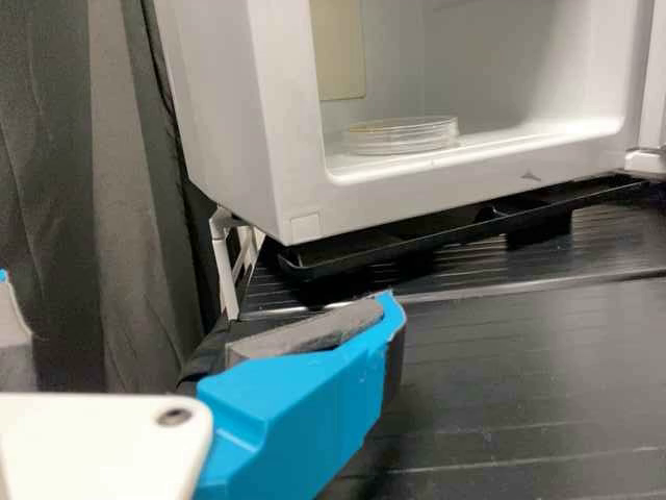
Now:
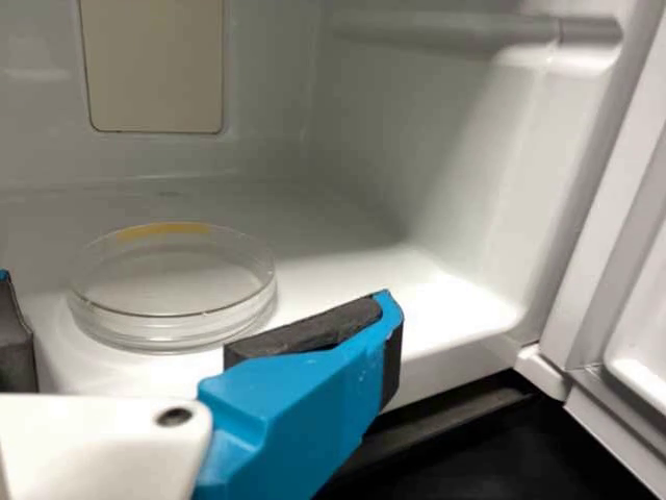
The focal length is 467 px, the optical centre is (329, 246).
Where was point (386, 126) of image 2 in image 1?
[490, 51]
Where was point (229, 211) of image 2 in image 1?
hidden
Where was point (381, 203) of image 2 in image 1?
[496, 107]
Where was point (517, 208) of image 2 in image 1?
[601, 55]
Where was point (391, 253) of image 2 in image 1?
[515, 128]
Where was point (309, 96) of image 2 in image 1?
[421, 59]
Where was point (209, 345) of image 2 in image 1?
[431, 153]
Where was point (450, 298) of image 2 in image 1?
[568, 129]
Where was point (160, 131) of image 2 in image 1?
[328, 99]
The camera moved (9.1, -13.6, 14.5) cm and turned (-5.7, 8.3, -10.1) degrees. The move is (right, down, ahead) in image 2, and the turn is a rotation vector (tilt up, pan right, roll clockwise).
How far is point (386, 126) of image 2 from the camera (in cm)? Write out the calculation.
In image 1: (490, 51)
Lens distortion: small
Without the rotation = (490, 51) rotated by (5.7, -8.3, 10.1) degrees = (458, 30)
Disparity in y = 30 − 126 = -96 px
Pixels from centre = 30 − 246 = -216 px
Depth = (focal length × move down − pixels from centre × move ahead) / disparity = (467 × (-13.6) − (-216) × 14.5) / (-96) = (-6351.2 − (-3132)) / (-96) = -3219.2 / (-96) = 33.5 cm
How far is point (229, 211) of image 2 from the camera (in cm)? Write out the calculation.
In image 1: hidden, so can't triangulate
Depth by eye ≈ 35.3 cm
